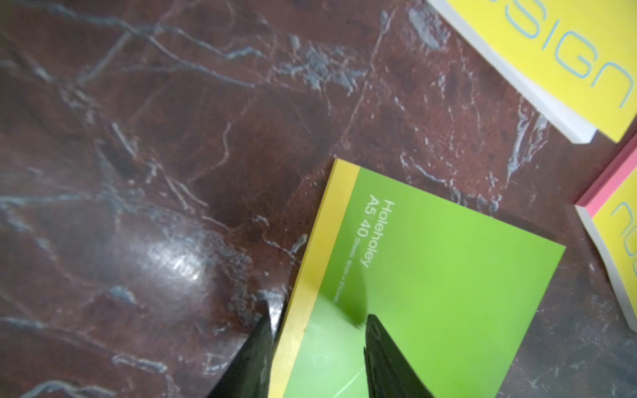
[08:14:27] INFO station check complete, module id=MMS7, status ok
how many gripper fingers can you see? there are two gripper fingers in view.
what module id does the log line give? MMS7
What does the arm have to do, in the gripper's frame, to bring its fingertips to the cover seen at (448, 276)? 0.068 m right, 0.002 m up, 0.023 m forward
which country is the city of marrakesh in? morocco
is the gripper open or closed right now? it's open, with a gap between the two dark fingers.
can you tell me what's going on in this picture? two dark gripper fingers are over a green notebook with a yellow spine on a dark reddish-brown marbled surface, with other yellow items at the right edge.
